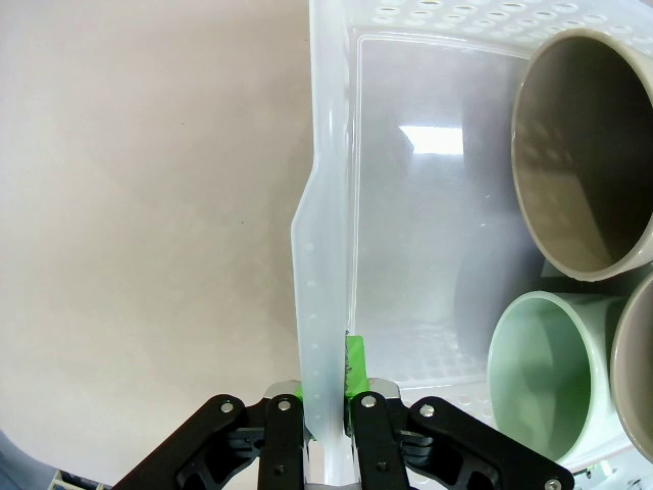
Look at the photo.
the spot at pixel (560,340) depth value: 17.4 cm.
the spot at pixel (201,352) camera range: 20.6 cm.
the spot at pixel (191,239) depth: 17.3 cm.
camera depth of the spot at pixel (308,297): 9.8 cm.
